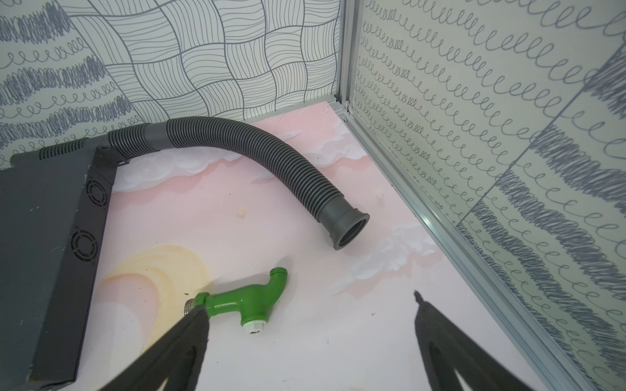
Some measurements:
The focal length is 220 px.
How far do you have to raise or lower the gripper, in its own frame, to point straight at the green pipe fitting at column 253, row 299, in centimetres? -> 10.5 centimetres down
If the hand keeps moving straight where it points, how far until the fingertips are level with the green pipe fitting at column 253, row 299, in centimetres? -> 9.3 centimetres
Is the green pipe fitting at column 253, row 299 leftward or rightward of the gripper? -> left
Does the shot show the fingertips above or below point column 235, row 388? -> above
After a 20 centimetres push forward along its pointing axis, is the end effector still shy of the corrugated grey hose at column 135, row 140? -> yes
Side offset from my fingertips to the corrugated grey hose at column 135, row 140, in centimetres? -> 28.9 centimetres to the left
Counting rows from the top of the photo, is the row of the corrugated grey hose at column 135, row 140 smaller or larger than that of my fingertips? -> smaller
